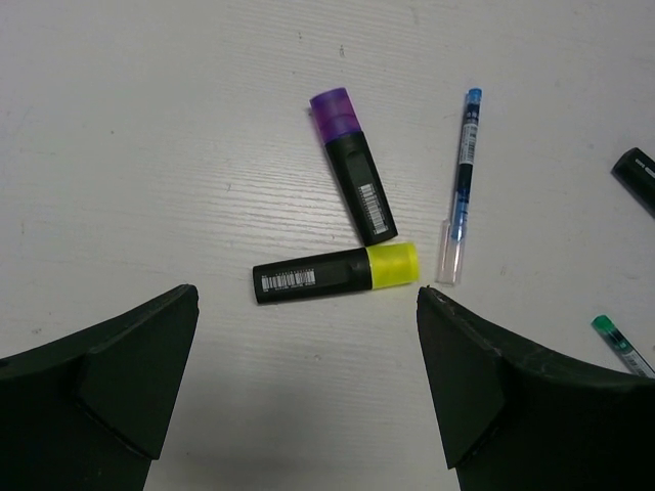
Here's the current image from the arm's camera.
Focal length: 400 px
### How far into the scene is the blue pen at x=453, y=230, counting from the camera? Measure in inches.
10.7

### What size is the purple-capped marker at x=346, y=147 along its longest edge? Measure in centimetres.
10.2

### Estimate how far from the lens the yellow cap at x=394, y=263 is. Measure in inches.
10.0

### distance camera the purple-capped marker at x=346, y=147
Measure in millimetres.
257

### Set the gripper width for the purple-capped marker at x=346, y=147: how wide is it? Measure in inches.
1.0

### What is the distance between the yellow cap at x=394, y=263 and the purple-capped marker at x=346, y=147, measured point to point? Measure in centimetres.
8.0

